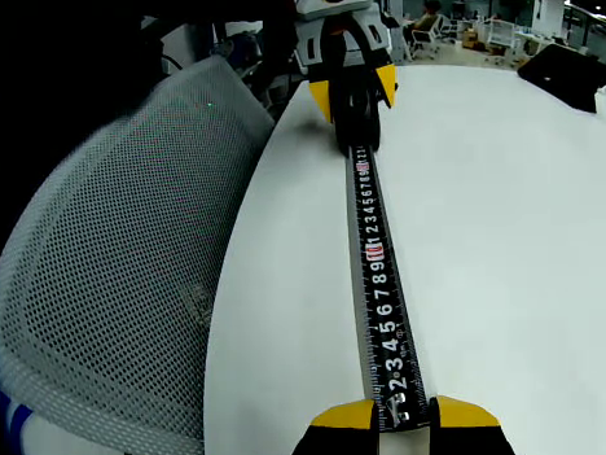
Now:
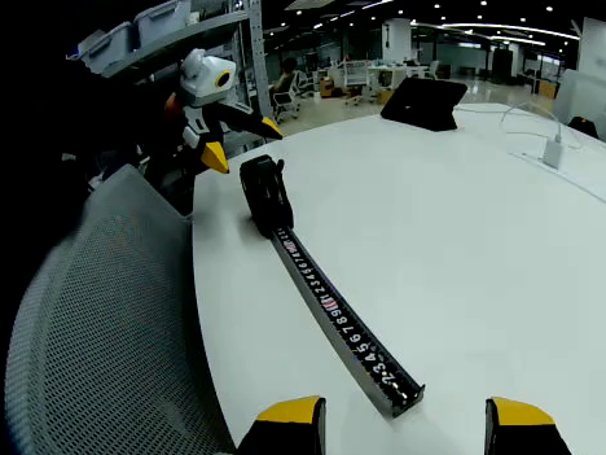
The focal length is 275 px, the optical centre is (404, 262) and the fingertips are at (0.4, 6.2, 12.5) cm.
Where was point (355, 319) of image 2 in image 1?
[396, 283]
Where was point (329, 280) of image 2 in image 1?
[387, 221]
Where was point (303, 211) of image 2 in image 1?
[397, 140]
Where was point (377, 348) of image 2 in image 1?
[404, 335]
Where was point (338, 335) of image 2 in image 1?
[364, 298]
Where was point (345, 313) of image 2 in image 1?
[387, 269]
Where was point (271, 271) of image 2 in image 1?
[333, 196]
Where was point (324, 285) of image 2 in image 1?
[380, 225]
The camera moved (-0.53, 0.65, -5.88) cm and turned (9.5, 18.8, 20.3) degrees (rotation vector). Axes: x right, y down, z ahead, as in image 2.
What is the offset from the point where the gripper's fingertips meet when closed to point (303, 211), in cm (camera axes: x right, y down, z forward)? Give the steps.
Match in image 1: (397, 140)
Lens distortion: too large to triangulate
Depth ≈ 31.4 cm
Right of the camera ≈ -12.3 cm
Down from the camera ≈ -6.2 cm
From the fingertips = (right, down, depth) − fingertips = (-12.3, -6.2, 31.4) − (0.4, 6.2, 12.5) = (-12.7, -12.4, 18.9) cm
Would the fingertips close on that exact spot? no
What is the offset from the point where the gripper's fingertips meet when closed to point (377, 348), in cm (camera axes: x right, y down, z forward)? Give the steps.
Match in image 1: (404, 335)
Lens distortion: small
With the camera's turn undone = (404, 335) rotated by (-9.5, -18.8, -20.3) degrees = (347, 402)
Shift in y = 402 − 348 = 54 px
Pixels from centre = 402 − 262 = 140 px
Depth = (focal length × move down − pixels from centre × move ahead) / shift = (275 × 0.65 − 140 × (-5.88)) / 54 = (178.75 − (-823.2)) / 54 = 1001.95 / 54 = 18.6 cm
Right of the camera = (x − centre x) × depth / focal length = (377 − 404) × 18.6 / 275 = -1.8 cm
Down from the camera = (y − centre y) × depth / focal length = (348 − 262) × 18.6 / 275 = 5.8 cm
From the fingertips = (right, down, depth) − fingertips = (-1.8, 5.8, 18.6) − (0.4, 6.2, 12.5) = (-2.2, -0.4, 6.1) cm
Would the fingertips close on that exact spot? no
